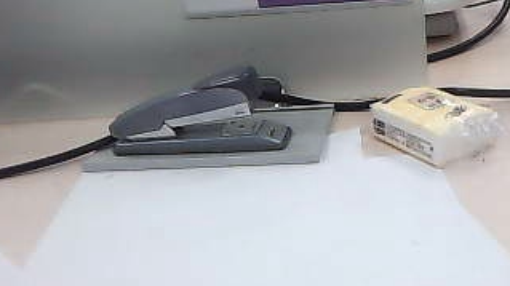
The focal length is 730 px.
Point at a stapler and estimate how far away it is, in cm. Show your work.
Pixel: (202, 119)
Endpoints: (198, 82), (201, 152)
Apparent size = √((201 - 198)² + (152 - 82)²) = 70 px
True size ≈ 5.2 cm
Distance from the camera = focal length × true size / apparent size = 730 × 5.2 / 70 = 54.2 cm
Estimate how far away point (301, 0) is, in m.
0.571
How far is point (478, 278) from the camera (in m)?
0.380
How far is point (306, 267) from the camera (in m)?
0.406
